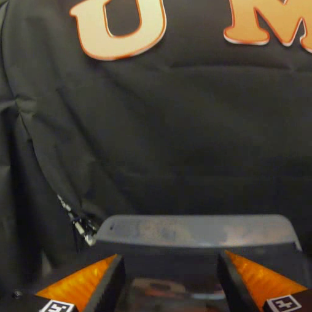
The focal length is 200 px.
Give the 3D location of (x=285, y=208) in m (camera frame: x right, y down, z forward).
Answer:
(0.482, 0.216, 0.598)

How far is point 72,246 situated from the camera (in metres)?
0.842

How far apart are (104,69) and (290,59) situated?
1.735 ft

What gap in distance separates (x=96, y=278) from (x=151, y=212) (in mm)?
687

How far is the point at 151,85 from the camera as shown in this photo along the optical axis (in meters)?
0.520

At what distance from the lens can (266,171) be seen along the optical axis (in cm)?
55.5

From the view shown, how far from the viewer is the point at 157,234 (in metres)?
0.334

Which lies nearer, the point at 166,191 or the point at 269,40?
the point at 269,40

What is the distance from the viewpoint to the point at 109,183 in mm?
757

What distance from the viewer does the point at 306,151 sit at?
1.591ft

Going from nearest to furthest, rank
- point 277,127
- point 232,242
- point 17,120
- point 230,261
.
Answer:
point 230,261, point 232,242, point 277,127, point 17,120

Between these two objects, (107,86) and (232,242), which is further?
(107,86)

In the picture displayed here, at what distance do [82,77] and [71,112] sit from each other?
15.3 cm

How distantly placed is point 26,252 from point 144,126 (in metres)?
0.721

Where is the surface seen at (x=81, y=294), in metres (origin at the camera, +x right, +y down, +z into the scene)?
(-0.044, 0.087, 0.077)

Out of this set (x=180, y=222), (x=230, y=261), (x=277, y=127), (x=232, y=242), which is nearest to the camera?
(x=230, y=261)

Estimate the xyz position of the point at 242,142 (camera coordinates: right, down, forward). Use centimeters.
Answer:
(25.0, -5.0, 53.5)

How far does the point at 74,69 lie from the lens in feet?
1.749

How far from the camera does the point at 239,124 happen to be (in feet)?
1.691

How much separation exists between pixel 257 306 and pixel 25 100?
2.690ft

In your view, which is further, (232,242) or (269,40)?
(269,40)

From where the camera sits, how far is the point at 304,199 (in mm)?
558

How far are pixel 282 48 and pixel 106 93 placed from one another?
53.2cm
